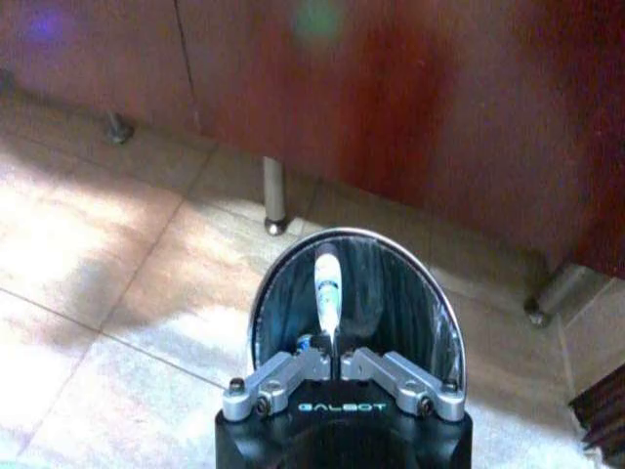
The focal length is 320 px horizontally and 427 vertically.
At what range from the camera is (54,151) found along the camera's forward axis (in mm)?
840

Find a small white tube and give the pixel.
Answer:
[326,289]

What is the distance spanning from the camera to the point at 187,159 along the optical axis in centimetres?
85.8

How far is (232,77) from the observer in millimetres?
515

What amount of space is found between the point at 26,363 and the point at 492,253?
97.4 cm

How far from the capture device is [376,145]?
509 millimetres

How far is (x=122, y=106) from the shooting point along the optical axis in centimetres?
61.9

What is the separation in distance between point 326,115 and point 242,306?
0.336m

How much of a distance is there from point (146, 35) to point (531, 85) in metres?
0.568

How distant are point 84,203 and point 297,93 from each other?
0.595m

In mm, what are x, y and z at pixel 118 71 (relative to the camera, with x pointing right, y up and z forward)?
(-357, 230, 573)

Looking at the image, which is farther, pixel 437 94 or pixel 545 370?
pixel 545 370

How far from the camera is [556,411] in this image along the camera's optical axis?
1.903 ft

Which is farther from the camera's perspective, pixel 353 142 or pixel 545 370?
pixel 545 370

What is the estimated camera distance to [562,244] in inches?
19.89

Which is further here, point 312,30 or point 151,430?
point 151,430

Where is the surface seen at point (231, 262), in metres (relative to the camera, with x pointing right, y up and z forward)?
(-0.184, -0.036, 0.705)

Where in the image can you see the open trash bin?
(430, 323)

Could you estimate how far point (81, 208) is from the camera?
0.749 meters
